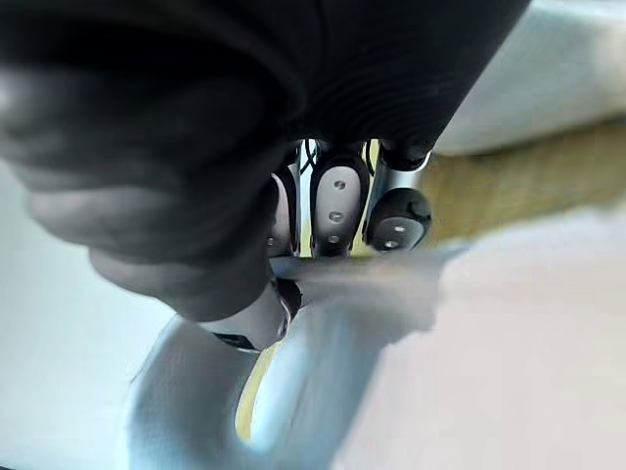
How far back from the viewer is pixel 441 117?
0.07 meters

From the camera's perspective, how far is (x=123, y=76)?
35mm

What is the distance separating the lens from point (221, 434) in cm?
11.8

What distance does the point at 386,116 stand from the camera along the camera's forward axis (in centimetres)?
7.0

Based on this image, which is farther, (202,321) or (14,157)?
(202,321)

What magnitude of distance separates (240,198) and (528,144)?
7.11 inches

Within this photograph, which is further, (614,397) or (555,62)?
(555,62)

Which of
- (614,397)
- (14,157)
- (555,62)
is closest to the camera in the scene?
(14,157)

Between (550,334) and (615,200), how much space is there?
8.1 cm

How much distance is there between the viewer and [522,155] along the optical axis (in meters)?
0.17

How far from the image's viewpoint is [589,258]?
0.374ft

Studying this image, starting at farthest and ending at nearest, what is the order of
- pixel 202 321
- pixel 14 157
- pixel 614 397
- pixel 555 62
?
pixel 555 62, pixel 614 397, pixel 202 321, pixel 14 157

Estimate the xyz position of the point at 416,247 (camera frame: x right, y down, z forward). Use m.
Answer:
(0.050, 0.001, 0.132)

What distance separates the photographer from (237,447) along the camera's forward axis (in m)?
0.12

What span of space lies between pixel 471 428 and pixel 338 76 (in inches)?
4.91

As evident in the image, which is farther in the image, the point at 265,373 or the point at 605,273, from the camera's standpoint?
the point at 265,373

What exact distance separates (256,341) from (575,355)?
0.11 m

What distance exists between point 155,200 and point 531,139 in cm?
19.4

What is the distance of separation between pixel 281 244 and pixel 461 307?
79mm

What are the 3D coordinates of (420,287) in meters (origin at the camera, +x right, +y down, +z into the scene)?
(0.050, 0.018, 0.128)

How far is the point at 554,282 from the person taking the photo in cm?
11.5

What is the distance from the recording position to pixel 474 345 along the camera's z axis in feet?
0.38

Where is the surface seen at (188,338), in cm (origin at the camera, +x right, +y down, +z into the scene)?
(-4.1, 3.3, 10.5)
